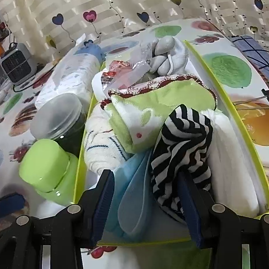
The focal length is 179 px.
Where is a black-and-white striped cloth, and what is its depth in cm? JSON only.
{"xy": [182, 144], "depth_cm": 11.0}
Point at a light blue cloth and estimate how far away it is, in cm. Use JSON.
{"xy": [134, 190], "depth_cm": 12.6}
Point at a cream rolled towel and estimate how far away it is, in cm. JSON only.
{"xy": [101, 144], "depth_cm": 15.2}
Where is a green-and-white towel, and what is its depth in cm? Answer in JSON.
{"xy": [159, 103], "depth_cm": 14.6}
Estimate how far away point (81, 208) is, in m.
0.08
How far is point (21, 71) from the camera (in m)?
0.48
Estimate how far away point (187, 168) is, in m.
0.11
